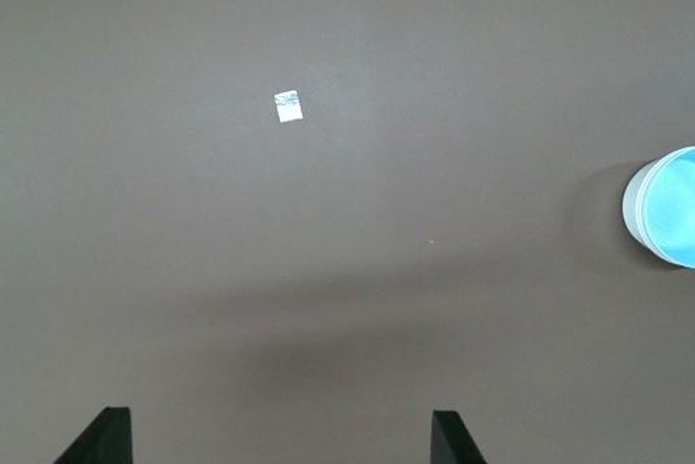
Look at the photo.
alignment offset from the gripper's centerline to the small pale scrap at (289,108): left 1.7 cm, then up 15.4 cm
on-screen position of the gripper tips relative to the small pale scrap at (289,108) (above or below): below
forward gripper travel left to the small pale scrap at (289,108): 38.6 cm
